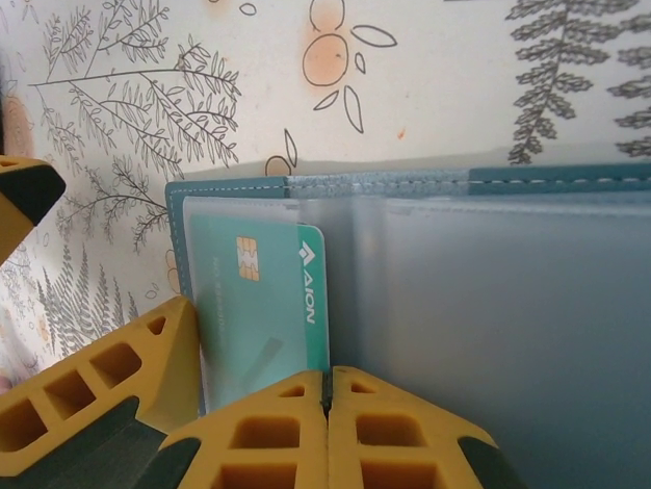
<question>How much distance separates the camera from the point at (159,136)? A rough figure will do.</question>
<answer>~5 inches</answer>
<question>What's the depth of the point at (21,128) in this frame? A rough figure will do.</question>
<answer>~9 inches</answer>
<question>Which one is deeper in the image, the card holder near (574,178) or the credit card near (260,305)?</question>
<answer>the credit card</answer>
